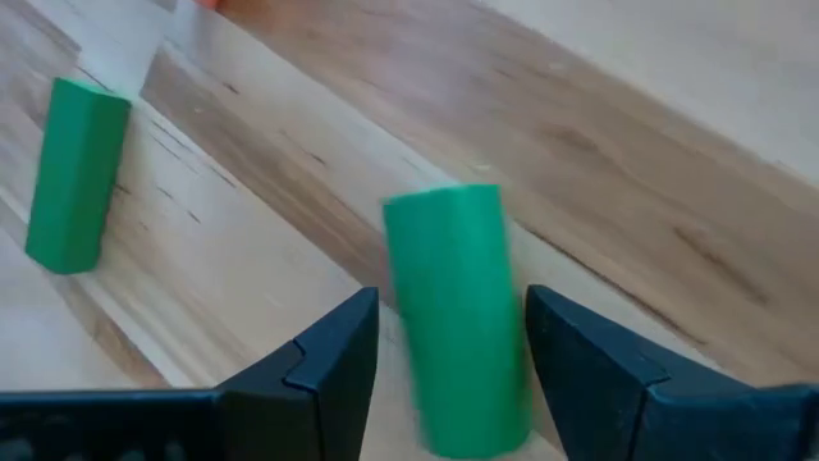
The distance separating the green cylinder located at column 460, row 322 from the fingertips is 0.4 inches.
